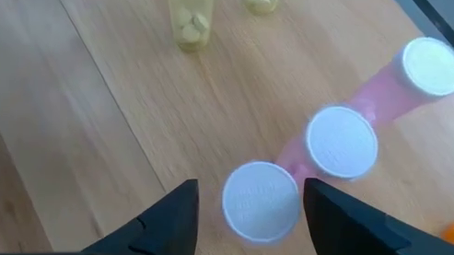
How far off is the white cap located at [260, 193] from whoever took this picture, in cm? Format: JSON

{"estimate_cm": 10.0}

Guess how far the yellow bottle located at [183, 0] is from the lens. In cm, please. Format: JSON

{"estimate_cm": 14.6}

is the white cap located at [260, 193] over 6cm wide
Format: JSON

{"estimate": false}

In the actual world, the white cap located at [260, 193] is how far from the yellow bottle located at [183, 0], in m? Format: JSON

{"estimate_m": 0.103}

